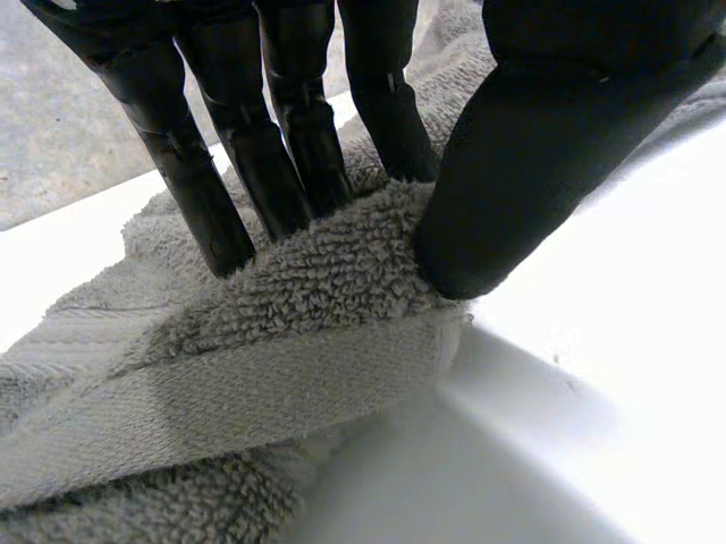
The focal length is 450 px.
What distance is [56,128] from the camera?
0.495m

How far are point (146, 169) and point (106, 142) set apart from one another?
0.053 m

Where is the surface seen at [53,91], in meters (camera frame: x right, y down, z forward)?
(-0.340, -0.203, 0.484)

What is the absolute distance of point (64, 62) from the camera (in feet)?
1.577

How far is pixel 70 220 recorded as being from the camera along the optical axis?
0.454 m

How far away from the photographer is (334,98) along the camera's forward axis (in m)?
0.648

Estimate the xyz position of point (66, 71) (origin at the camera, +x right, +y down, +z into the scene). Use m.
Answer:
(-0.327, -0.224, 0.484)

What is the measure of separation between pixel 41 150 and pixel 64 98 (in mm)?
64

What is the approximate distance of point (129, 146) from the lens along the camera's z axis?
0.538 meters

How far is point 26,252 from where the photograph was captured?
0.397 metres

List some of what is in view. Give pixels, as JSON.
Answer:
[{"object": "towel", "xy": [294, 363]}]

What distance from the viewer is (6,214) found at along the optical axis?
1.623 feet

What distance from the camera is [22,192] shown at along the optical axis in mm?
496
